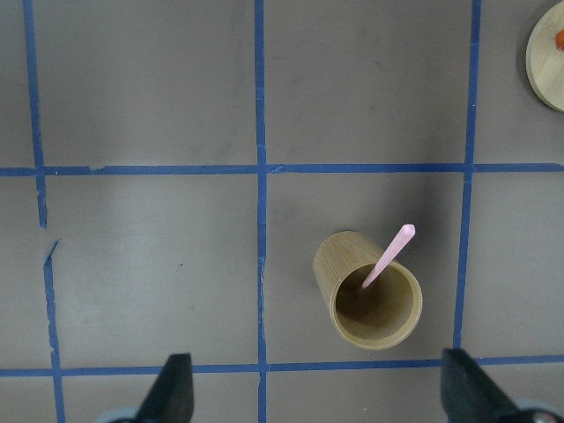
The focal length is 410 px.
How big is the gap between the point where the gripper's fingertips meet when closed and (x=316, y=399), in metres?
0.385

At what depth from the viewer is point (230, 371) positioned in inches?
19.39

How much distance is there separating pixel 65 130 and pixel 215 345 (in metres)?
0.294

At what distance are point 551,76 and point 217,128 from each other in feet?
1.201

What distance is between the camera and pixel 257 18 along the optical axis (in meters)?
0.435

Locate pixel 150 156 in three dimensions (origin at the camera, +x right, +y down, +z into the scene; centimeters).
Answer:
(-14.7, -6.1, 45.1)

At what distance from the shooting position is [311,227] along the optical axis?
47.0 cm

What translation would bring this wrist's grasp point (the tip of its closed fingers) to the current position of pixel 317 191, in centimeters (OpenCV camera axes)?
(2.7, -8.0, 30.4)

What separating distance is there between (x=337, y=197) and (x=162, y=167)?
198mm

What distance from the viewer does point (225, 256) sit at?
471 millimetres

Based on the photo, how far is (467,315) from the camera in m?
0.494

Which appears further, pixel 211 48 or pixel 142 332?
pixel 142 332

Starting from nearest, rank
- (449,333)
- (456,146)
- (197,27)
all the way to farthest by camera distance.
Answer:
(197,27) → (456,146) → (449,333)

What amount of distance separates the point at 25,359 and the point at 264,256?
0.308 meters

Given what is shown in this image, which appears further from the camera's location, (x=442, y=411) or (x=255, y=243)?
(x=442, y=411)

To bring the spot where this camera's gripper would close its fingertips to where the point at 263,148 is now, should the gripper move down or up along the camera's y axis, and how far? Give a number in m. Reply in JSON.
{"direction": "up", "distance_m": 0.128}

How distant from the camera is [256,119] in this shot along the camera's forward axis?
450 mm

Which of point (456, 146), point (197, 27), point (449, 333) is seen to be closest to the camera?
point (197, 27)

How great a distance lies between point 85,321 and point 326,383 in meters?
0.296

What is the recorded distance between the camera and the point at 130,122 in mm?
445

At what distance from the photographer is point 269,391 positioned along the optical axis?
19.63 inches

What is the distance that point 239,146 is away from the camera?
17.84 inches

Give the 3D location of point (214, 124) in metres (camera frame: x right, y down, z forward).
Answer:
(-0.076, -0.095, 0.449)

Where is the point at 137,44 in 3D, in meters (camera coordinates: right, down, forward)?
(-0.155, -0.177, 0.433)

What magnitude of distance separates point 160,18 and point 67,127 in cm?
15.4

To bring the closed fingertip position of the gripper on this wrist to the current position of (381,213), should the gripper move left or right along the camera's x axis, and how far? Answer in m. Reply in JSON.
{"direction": "right", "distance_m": 0.100}

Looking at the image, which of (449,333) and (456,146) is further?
(449,333)
